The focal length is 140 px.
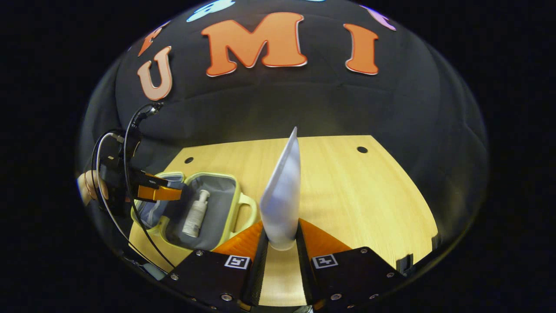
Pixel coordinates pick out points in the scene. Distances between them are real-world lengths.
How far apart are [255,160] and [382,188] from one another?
50.8cm

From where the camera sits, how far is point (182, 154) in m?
0.670

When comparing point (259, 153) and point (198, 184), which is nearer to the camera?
point (198, 184)

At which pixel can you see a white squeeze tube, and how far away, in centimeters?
(284, 191), 9.2 centimeters

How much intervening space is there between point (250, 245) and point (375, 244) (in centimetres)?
35.9

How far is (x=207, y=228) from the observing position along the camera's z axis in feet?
1.036

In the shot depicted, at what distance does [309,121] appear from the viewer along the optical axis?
0.583 meters

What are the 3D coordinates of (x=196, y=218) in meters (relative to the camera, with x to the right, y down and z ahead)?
(-0.232, 0.187, 0.314)

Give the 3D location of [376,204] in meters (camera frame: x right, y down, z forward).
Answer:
(0.303, 0.152, 0.335)

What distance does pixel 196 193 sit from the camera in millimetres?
416

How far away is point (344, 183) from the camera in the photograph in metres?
0.425

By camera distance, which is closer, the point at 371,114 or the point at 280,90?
the point at 280,90

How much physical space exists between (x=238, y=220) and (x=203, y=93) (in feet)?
1.766

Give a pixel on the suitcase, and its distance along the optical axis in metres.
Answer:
(230, 191), 0.420 metres

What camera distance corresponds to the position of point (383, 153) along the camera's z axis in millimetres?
518

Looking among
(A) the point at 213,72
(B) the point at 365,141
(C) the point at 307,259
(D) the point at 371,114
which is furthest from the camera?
(B) the point at 365,141

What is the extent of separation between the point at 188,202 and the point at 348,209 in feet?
1.654

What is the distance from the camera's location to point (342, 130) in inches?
24.42

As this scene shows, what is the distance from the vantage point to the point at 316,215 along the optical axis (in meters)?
0.345

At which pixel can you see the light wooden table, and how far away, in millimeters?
[356,195], 376 millimeters
